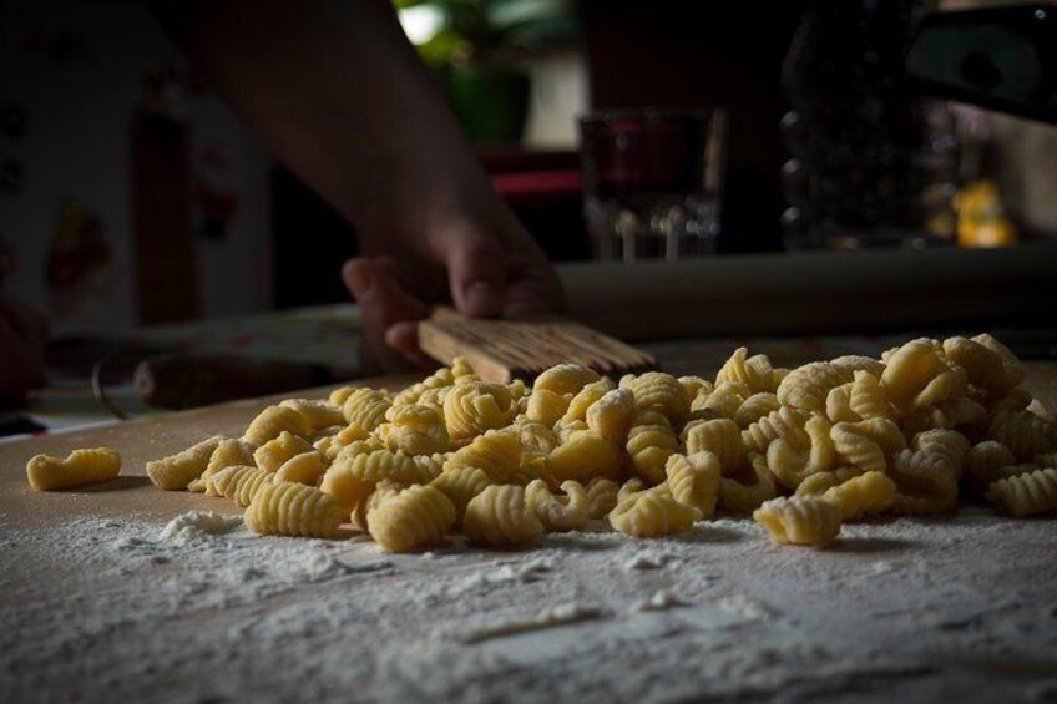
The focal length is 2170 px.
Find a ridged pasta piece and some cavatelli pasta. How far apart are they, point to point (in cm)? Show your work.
Ridged pasta piece: at (367, 475), depth ≈ 64.9 cm
Cavatelli pasta: at (652, 515), depth ≈ 63.4 cm
Offset in the image plane ≈ 8.5 cm
Depth offset = 64.9 − 63.4 = 1.5 cm
Distance = √(offset in the image plane² + depth offset²) = √(8.5² + 1.5²) = 8.6 cm
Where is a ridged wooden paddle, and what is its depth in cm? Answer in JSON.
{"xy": [526, 345], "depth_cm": 83.6}
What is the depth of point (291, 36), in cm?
100.4
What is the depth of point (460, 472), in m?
0.648
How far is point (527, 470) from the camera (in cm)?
67.0
